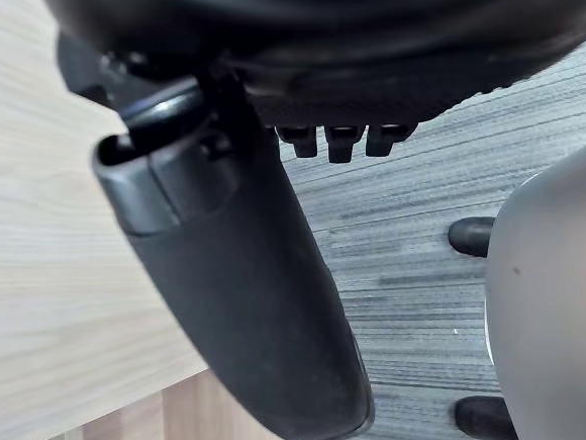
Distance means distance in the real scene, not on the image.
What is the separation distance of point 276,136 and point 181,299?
0.060 metres

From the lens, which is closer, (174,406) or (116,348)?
(116,348)

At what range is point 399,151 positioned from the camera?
614 millimetres

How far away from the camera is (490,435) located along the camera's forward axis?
0.487 metres

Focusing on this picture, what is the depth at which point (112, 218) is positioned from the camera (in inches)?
14.22

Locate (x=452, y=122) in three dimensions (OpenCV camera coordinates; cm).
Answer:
(30.3, -18.5, 56.8)

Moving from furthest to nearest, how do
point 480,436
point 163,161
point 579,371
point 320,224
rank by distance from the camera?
point 320,224 → point 480,436 → point 579,371 → point 163,161

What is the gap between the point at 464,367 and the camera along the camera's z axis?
1.751 ft

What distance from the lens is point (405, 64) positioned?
5.1cm

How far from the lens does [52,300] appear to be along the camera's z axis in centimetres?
30.0

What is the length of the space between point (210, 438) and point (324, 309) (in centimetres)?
82.8

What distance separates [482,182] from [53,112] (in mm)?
631

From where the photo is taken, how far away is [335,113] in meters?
0.069

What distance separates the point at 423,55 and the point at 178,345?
450 mm

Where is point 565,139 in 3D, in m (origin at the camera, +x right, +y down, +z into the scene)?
(0.448, -0.133, 0.482)

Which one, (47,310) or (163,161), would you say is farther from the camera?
(47,310)

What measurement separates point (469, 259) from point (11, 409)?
630 millimetres

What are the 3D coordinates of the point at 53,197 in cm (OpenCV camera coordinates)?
(-23.9, -2.2, 31.2)

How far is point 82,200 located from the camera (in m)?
0.336

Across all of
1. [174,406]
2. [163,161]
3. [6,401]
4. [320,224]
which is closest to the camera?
[163,161]

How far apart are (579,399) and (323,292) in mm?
150

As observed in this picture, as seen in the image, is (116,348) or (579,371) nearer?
(579,371)

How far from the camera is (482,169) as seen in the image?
0.539m
